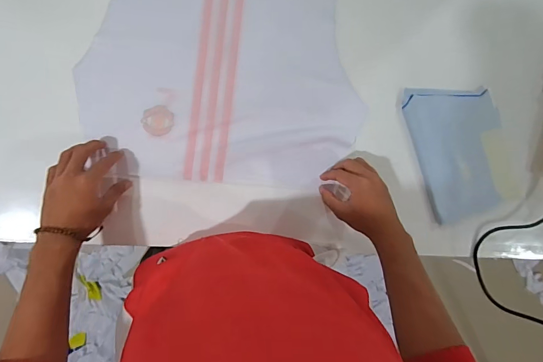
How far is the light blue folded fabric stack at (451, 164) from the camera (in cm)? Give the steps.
Opposite edges: (418, 88), (459, 222)
Actual size ≈ 25.7 cm
Size in the image = √((459 − 418)² + (222 − 88)²) = 140 px
Focal length ≈ 340 px
Distance from the camera = focal length × actual size / size in the image = 340 × 25.7 / 140 = 62.4 cm
